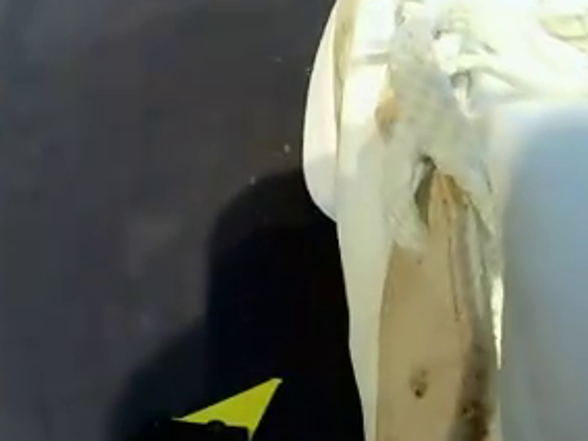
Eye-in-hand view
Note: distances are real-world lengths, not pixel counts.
Measured point to point, pixel (250,225) and pixel (158,184) are 3.9cm apart.
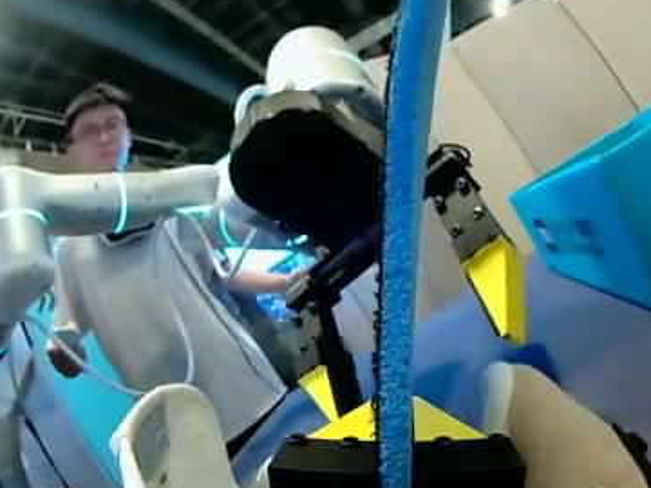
Measured point to point, pixel (561,28) and pixel (248,125) are 247.9cm apart.
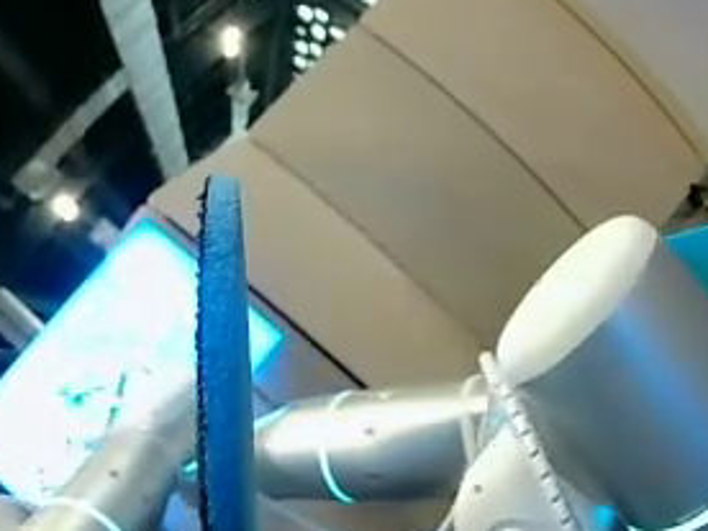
Measured point to point, pixel (303,229) and pixel (578,398) are 204.0cm apart.
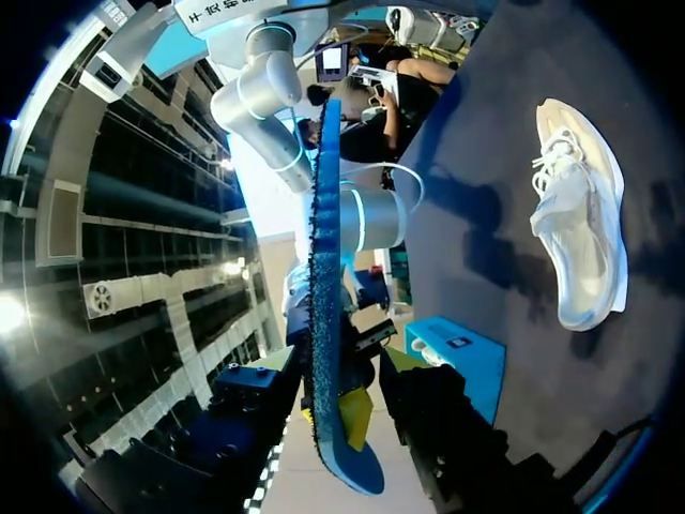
Measured point to point, pixel (223,282) and pixel (194,207) are 223.4cm apart.
